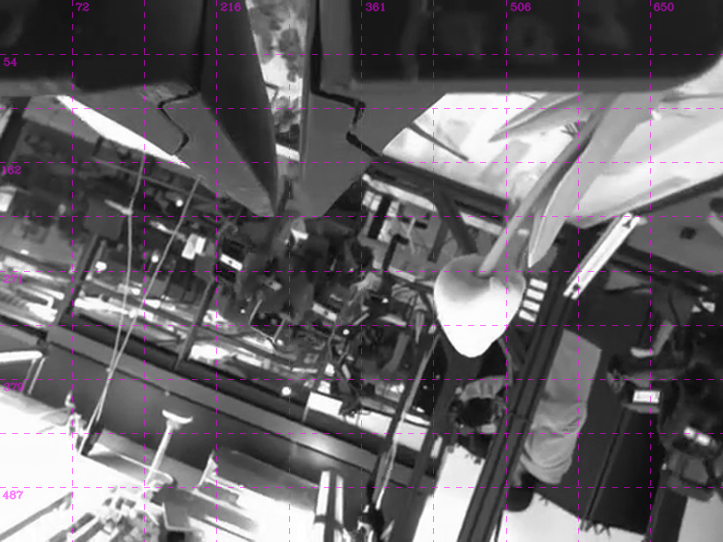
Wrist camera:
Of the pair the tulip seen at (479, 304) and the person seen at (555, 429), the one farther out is the person.
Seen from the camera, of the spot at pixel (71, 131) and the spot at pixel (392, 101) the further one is the spot at pixel (71, 131).
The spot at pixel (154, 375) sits 181.5 in from the camera.
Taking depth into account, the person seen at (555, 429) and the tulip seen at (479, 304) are 78.3 in apart.
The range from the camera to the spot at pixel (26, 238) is 174.2 in.
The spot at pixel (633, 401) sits 36.6 in from the camera.
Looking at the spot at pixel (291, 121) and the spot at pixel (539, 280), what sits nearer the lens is the spot at pixel (291, 121).
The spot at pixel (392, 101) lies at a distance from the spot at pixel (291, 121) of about 18.3 in.
